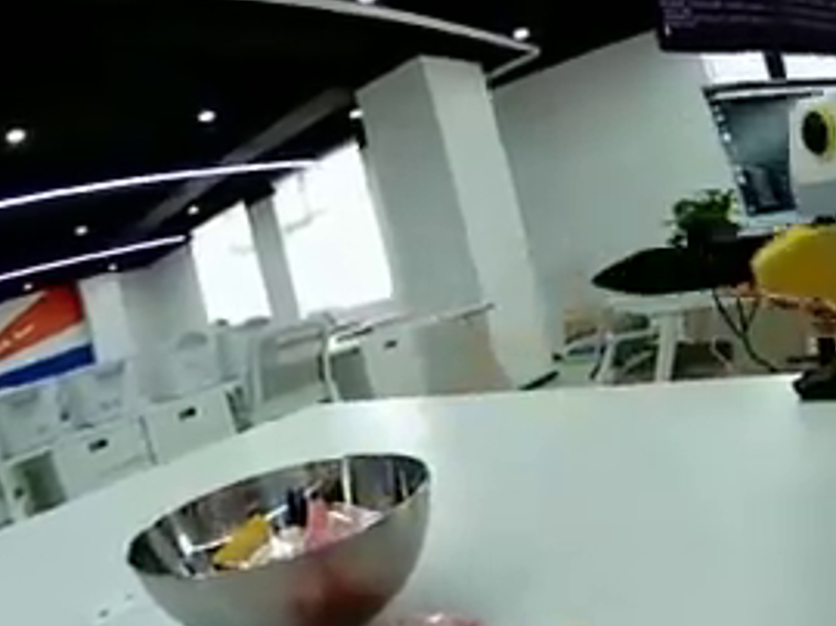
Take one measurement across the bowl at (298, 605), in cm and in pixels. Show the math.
Real span ≈ 15.5 cm
Edge pixels: (163, 606), (425, 519)
Apparent span = sqrt((425 - 163)^2 + (606 - 519)^2) = 276 px
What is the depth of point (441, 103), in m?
4.29
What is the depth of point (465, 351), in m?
4.29
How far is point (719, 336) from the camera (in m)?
2.54
